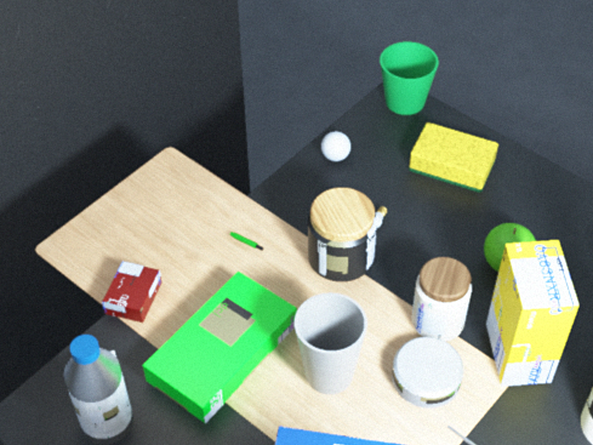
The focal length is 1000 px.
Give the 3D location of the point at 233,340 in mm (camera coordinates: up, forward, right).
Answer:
(-144, 1226, -77)

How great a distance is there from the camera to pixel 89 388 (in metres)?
1.090

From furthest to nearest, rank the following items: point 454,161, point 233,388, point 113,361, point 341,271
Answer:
point 454,161
point 341,271
point 233,388
point 113,361

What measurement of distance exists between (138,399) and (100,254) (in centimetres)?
23.7

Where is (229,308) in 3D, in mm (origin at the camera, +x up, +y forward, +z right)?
(-108, 1256, -84)

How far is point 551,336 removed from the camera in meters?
1.145

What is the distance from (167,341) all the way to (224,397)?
9.9 cm

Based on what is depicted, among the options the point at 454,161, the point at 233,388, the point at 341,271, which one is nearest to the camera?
the point at 233,388

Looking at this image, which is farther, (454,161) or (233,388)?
(454,161)

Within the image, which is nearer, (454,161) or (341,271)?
(341,271)

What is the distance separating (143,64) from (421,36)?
125.3cm

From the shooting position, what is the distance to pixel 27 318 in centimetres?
177.4

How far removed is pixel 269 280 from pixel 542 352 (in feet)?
1.212

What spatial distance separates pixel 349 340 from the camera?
1.214 metres

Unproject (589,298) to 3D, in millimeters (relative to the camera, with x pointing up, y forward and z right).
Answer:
(-100, 1309, 385)

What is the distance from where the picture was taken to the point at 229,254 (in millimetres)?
1360

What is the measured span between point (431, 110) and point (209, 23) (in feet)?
1.479

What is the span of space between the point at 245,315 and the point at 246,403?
10.9cm

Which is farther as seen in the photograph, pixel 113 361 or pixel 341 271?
pixel 341 271

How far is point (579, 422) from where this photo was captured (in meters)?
1.193

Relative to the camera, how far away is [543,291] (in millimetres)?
1111

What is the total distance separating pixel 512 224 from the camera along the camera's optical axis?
131.4 cm

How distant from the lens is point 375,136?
150.5cm
